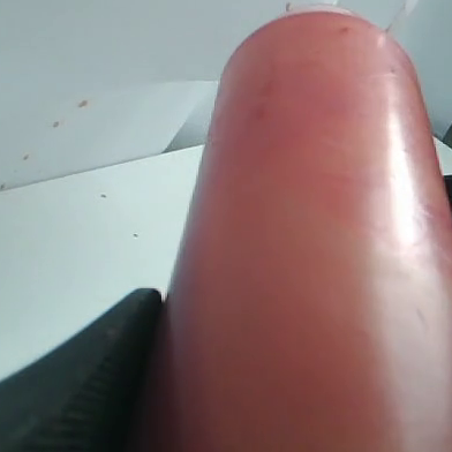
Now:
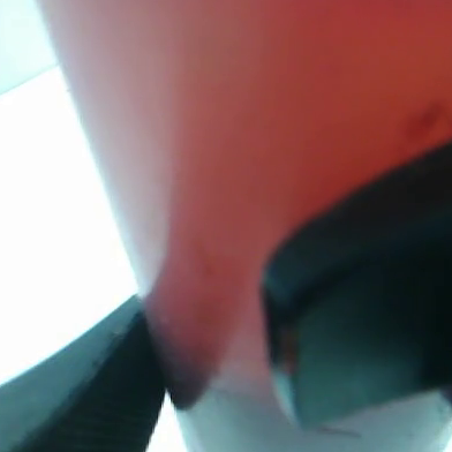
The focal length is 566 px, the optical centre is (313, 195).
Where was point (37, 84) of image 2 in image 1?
[78, 177]
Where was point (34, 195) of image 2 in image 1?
[39, 291]
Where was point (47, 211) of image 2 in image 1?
[47, 313]
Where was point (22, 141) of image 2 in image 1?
[47, 231]
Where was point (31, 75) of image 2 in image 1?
[78, 169]
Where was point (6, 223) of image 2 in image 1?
[4, 313]
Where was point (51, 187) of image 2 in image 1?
[58, 288]
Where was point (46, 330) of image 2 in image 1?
hidden
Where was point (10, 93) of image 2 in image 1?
[52, 179]
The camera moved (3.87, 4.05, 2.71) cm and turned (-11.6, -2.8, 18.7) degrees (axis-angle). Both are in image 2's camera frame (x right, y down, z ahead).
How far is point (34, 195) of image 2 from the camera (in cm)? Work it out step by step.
Match in image 1: (39, 291)
Lens distortion: small
Without the rotation = (39, 291) rotated by (11.6, 2.8, -18.7) degrees = (104, 251)
Parallax in x = 104 − 34 = 70 px
Pixels from centre = 104 − 313 = -209 px
Depth = (focal length × move right − pixels from centre × move ahead) ÷ parallax = (566 × 3.87 − (-209) × 2.71) ÷ 70 = (2190.42 − (-566.39)) ÷ 70 = 2756.81 ÷ 70 = 39.4 cm
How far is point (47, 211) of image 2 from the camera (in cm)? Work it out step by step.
Match in image 1: (47, 313)
Lens distortion: small
Without the rotation = (47, 313) rotated by (11.6, 2.8, -18.7) degrees = (119, 268)
Parallax in x = 119 − 47 = 72 px
Pixels from centre = 119 − 313 = -194 px
Depth = (focal length × move right − pixels from centre × move ahead) ÷ parallax = (566 × 3.87 − (-194) × 2.71) ÷ 72 = (2190.42 − (-525.74)) ÷ 72 = 2716.16 ÷ 72 = 37.7 cm
